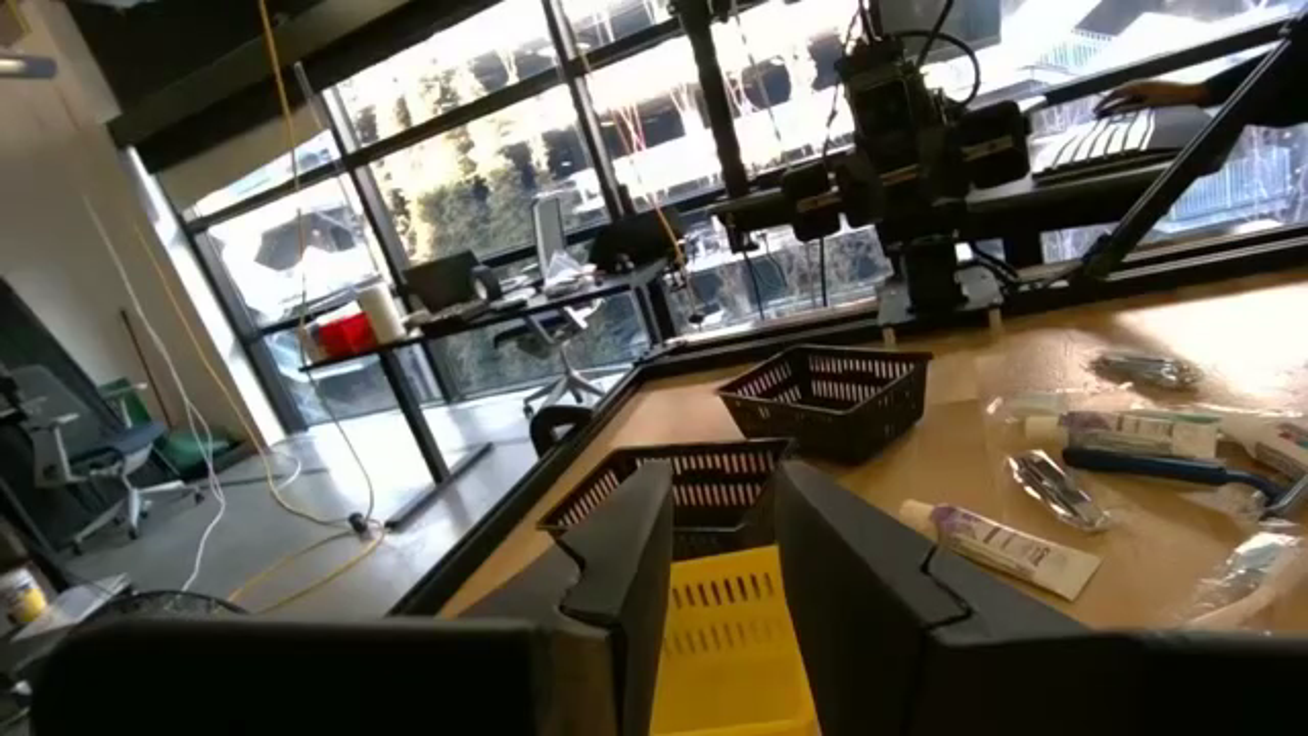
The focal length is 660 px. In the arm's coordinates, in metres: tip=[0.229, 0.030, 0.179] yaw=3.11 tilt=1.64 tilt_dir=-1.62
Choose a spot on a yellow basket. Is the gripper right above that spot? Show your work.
Yellow basket: at (732, 683)
Spot straight below the gripper: below the image
Error right in the image ≈ -0.027 m
Error up in the image ≈ 0.175 m
Image right, in the arm's axes = (cos(yaw), sin(yaw)) = (cos(3.11), sin(3.11)) = (-1.000, 0.032)
Image up, in the arm's axes = (-sin(yaw), cos(yaw)) = (-0.032, -1.000)
Move = error right × image right + error up × image up = -0.027 × (-1.000, 0.032) + 0.175 × (-0.032, -1.000) = (0.021, -0.176) m
Target = tip + move = (0.229, 0.030) + (0.021, -0.176) = (0.250, -0.146) m
Distance to move = √(0.021² + (-0.176)²) = 0.177 m
Lined up (within 0.02 m)? 0.177 ≥ 0.02, so no
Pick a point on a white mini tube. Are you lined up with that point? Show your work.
White mini tube: at (1024, 555)
Spot straight below the gripper: below the image
Error right in the image ≈ 0.140 m
Error up in the image ≈ 0.216 m
Image right, in the arm's axes = (cos(yaw), sin(yaw)) = (cos(3.11), sin(3.11)) = (-1.000, 0.032)
Image up, in the arm's axes = (-sin(yaw), cos(yaw)) = (-0.032, -1.000)
Move = error right × image right + error up × image up = 0.140 × (-1.000, 0.032) + 0.216 × (-0.032, -1.000) = (-0.147, -0.212) m
Target = tip + move = (0.229, 0.030) + (-0.147, -0.212) = (0.082, -0.182) m
Distance to move = √((-0.147)² + (-0.212)²) = 0.258 m
Lined up (within 0.02 m)? 0.258 ≥ 0.02, so no
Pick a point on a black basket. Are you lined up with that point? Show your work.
Black basket: at (720, 469)
Spot straight below the gripper: below the image
Error right in the image ≈ -0.010 m
Error up in the image ≈ 0.348 m
Image right, in the arm's axes = (cos(yaw), sin(yaw)) = (cos(3.11), sin(3.11)) = (-1.000, 0.032)
Image up, in the arm's axes = (-sin(yaw), cos(yaw)) = (-0.032, -1.000)
Move = error right × image right + error up × image up = -0.010 × (-1.000, 0.032) + 0.348 × (-0.032, -1.000) = (-0.001, -0.348) m
Target = tip + move = (0.229, 0.030) + (-0.001, -0.348) = (0.228, -0.318) m
Distance to move = √((-0.001)² + (-0.348)²) = 0.348 m
Lined up (within 0.02 m)? 0.348 ≥ 0.02, so no
